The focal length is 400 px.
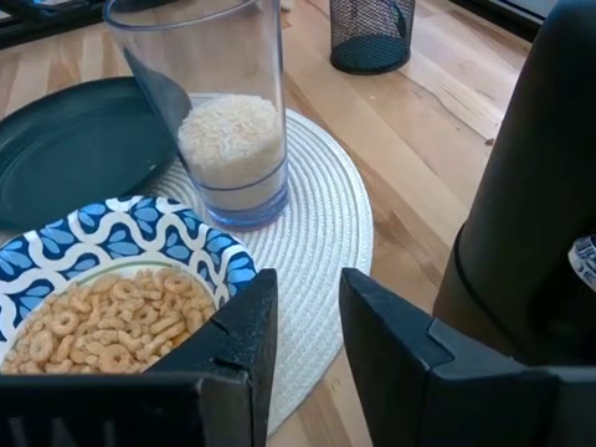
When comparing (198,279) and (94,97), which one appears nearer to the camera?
(198,279)

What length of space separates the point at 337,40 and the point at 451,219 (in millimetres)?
229

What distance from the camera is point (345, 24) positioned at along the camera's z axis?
381mm

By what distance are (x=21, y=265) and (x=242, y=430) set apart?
24.3 cm

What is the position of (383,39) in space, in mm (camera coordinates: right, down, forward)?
(80, -173, 383)

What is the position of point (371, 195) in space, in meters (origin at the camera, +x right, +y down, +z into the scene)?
(0.052, -0.020, 0.292)

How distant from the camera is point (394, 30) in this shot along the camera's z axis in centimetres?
38.2

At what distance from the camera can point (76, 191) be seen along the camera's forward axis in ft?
1.054

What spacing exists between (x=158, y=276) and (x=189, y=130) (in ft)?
0.305

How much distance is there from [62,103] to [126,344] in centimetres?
28.1

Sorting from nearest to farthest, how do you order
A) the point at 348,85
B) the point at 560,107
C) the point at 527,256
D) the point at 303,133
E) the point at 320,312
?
the point at 560,107 → the point at 527,256 → the point at 320,312 → the point at 303,133 → the point at 348,85

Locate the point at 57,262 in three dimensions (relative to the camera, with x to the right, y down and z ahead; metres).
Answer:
(-0.151, 0.025, 0.247)

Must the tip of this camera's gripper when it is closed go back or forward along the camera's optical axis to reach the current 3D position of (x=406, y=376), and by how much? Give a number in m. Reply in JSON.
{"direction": "back", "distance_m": 0.039}

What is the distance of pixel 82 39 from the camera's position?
56.7 cm

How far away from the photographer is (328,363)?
212 mm

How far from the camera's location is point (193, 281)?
24.0 cm

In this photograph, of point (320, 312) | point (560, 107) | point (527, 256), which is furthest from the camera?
point (320, 312)

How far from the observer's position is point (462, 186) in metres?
0.288

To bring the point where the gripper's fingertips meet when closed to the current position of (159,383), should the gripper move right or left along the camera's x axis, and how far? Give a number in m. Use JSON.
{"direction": "left", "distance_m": 0.019}

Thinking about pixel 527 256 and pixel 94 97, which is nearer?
pixel 527 256

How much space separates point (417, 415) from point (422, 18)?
0.504m

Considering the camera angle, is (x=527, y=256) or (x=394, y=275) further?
(x=394, y=275)

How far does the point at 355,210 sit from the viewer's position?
28.2 centimetres

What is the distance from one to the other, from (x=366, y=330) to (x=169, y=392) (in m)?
0.061

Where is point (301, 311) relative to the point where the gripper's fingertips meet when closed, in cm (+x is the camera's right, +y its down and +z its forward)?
(-0.5, 3.2, 12.5)

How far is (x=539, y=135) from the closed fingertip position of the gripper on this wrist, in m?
0.074

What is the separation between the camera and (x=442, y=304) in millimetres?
200
